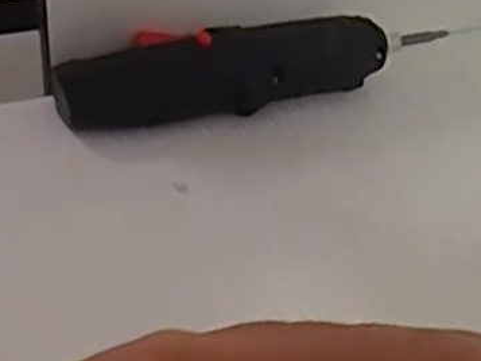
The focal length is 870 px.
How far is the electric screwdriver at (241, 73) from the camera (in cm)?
49.6
